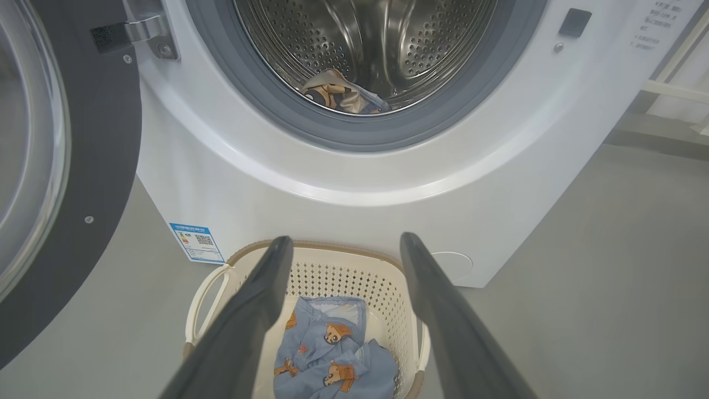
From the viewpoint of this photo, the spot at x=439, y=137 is 31.9cm away.
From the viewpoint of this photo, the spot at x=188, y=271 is 51.2cm away.
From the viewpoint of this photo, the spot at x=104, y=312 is 43.9cm away.
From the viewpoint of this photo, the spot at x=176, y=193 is 37.7cm away.
